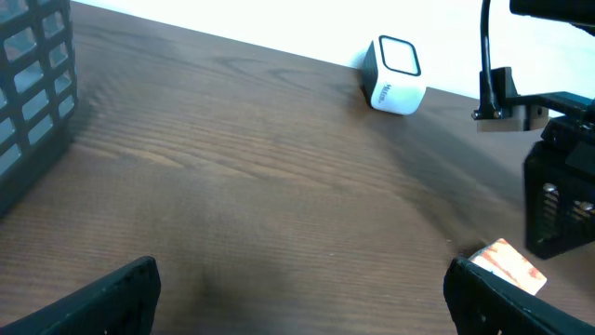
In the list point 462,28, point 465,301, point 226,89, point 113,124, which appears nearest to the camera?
point 465,301

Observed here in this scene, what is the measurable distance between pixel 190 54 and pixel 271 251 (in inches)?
14.36

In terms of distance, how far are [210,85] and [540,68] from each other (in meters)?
0.668

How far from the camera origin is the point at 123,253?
9.00 inches

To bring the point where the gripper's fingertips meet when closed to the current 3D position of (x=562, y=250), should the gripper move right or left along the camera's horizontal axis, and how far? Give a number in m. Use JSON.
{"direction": "right", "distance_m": 0.184}

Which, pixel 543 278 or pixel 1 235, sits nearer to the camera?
pixel 1 235

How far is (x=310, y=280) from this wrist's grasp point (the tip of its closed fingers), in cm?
17.0

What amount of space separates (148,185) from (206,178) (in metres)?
0.054

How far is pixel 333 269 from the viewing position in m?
0.268

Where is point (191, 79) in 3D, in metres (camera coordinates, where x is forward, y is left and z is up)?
(0.427, 0.153, 0.126)

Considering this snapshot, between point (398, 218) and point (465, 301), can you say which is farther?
point (398, 218)

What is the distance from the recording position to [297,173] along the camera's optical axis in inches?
13.58

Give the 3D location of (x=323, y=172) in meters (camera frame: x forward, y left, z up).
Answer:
(0.359, -0.029, -0.005)

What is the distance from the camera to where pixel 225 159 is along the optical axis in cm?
33.1

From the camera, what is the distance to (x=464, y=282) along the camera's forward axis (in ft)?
0.277

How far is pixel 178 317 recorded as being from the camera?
0.681ft

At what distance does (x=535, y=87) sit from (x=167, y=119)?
74.8 cm

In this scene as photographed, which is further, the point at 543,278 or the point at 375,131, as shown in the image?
the point at 375,131

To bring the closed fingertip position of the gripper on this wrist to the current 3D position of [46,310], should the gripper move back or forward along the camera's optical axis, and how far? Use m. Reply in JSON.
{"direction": "back", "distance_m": 0.031}

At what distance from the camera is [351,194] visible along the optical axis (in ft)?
1.131

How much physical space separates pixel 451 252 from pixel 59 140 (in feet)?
1.318

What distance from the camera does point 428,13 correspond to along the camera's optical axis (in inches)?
21.62

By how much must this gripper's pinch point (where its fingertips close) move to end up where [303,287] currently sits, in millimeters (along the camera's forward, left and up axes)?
(153, -4, -64)

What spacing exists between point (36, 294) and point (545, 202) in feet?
1.136

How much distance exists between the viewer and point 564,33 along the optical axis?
1.903ft

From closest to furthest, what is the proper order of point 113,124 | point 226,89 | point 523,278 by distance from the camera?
1. point 523,278
2. point 113,124
3. point 226,89

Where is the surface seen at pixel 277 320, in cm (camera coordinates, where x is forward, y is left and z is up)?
(22.4, 1.7, -11.3)
